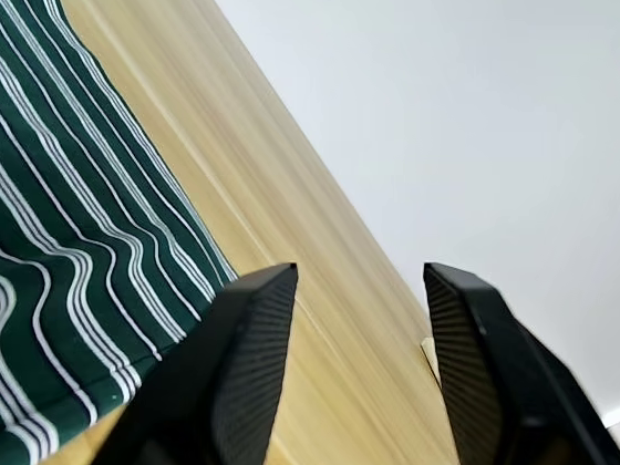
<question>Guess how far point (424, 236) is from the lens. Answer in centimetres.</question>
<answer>Approx. 61.9 centimetres</answer>
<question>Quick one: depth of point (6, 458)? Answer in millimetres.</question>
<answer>Approx. 95 millimetres</answer>
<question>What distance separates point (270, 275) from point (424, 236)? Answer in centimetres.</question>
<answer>Approx. 58.1 centimetres</answer>
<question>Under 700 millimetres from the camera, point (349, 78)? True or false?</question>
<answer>True</answer>
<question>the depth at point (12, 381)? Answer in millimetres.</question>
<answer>Approx. 106 millimetres</answer>
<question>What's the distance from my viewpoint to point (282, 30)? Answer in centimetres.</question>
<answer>Approx. 57.1 centimetres</answer>
